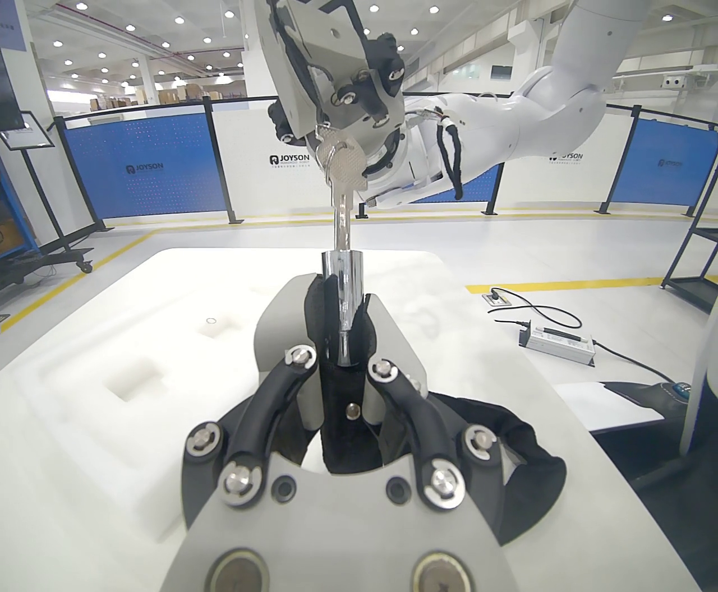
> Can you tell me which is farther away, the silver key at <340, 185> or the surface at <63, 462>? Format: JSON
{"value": "surface at <63, 462>"}
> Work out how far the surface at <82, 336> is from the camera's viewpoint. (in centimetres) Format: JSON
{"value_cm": 25.7}
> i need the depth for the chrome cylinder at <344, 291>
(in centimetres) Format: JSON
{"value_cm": 11.2}
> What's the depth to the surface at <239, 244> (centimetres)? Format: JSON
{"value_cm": 236.4}
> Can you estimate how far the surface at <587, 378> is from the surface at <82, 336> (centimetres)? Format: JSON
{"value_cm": 145.9}
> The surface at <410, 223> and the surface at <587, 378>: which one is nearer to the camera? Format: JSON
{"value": "surface at <587, 378>"}
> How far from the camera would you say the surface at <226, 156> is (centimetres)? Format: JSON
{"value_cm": 261.0}
